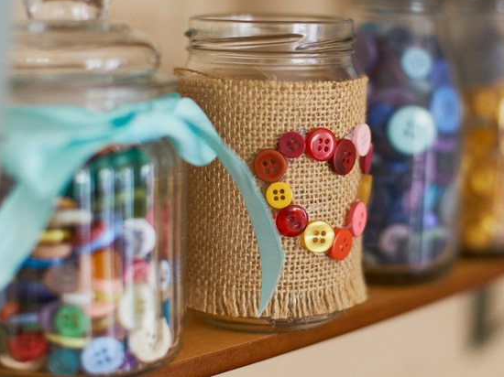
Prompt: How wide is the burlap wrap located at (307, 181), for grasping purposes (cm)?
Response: 7.3 cm, roughly.

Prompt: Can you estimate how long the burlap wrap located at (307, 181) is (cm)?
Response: About 10.5 cm, I think.

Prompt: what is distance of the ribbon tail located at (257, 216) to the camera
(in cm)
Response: Around 46.2 cm.

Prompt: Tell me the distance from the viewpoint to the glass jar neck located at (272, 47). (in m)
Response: The glass jar neck located at (272, 47) sits about 0.489 m away.

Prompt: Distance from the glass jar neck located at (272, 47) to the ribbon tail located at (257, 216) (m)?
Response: Somewhere around 0.079 m.

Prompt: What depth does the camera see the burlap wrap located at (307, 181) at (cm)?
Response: It's about 48.6 cm away.

